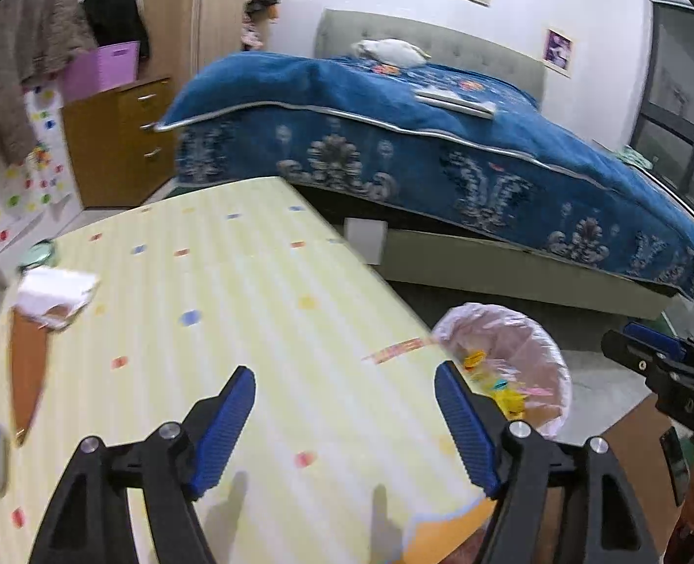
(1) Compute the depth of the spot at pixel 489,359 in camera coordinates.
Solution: Around 539 millimeters.
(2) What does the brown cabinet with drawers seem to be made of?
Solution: Wood
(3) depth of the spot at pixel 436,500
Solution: Around 138 millimeters.
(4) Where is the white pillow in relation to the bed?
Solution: The white pillow is on top of the bed, near the headboard.
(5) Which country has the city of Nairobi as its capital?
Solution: Kenya
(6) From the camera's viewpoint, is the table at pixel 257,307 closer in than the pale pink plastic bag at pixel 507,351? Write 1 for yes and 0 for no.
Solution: 1
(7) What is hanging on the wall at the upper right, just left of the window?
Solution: A small framed picture
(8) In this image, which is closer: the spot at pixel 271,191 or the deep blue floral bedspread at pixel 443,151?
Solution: The spot at pixel 271,191.
